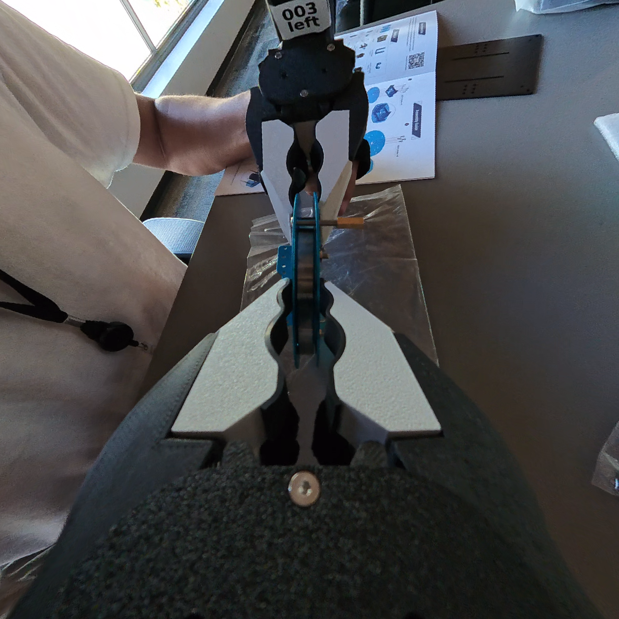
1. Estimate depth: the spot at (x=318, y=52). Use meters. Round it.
0.20 meters
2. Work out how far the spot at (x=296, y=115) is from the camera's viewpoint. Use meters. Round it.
0.21 meters
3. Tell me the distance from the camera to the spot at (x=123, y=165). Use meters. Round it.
0.35 meters
